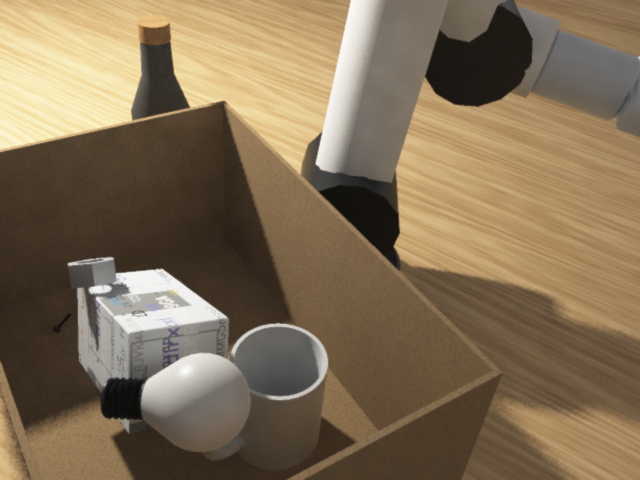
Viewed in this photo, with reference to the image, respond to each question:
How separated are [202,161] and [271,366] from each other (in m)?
0.23

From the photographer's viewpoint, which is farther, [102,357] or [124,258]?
[124,258]

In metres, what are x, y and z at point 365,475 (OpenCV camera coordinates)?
(0.026, 0.135, 0.384)

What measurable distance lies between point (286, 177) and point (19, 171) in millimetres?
227

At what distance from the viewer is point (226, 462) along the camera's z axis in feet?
1.75

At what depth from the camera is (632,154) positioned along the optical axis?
3.160 feet

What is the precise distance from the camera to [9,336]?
0.61 meters

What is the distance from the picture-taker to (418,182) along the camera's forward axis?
0.87 meters

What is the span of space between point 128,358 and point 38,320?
0.25 meters

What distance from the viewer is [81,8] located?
1221 millimetres

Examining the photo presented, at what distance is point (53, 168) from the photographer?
583 millimetres

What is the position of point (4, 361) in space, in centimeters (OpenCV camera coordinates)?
(-28.0, 10.8, 59.2)

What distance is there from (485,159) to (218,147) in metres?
0.42

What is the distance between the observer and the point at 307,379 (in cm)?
55.3

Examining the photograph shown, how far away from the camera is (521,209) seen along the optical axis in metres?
0.84

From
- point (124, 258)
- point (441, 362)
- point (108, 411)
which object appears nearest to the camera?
point (108, 411)

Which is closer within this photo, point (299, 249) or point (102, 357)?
point (102, 357)
